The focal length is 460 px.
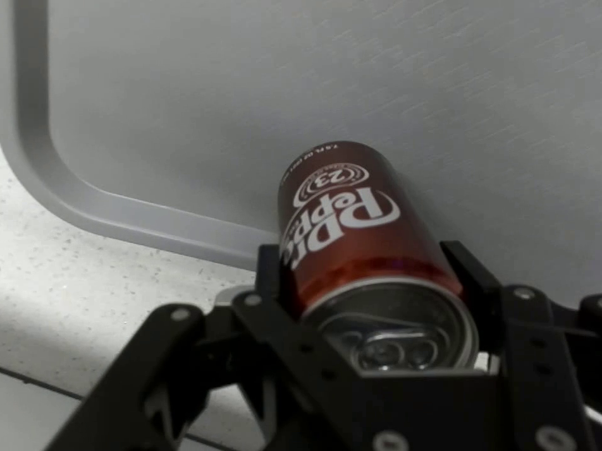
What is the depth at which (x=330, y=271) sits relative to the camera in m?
0.13

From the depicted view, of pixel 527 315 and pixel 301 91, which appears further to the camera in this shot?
pixel 301 91

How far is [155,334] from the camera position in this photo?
0.350ft

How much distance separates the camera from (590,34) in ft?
0.72

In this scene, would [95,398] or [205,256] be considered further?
[205,256]

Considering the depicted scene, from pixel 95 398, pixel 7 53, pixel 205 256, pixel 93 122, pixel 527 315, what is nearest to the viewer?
pixel 95 398

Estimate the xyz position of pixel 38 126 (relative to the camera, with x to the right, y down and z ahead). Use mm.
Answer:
(-139, -53, 235)

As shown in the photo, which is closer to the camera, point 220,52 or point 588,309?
point 588,309

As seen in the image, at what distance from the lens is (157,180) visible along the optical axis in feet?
0.85

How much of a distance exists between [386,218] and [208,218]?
148mm

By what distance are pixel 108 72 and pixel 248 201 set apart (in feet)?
0.33

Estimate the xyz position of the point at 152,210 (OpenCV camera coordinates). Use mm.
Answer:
(-87, -9, 266)

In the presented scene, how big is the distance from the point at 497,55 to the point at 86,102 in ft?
0.67

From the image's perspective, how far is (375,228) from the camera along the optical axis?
0.14m

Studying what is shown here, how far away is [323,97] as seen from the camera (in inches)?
9.19

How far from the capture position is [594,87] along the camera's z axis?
232 millimetres

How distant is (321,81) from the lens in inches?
9.02

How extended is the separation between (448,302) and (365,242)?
0.03m

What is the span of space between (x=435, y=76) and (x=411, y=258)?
0.427 feet

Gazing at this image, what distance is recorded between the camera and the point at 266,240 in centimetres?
27.7

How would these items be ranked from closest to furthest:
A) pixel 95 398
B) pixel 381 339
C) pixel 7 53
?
pixel 95 398 → pixel 381 339 → pixel 7 53

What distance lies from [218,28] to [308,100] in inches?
2.17

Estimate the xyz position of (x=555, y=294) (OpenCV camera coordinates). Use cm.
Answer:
(16.2, 4.4, 30.4)
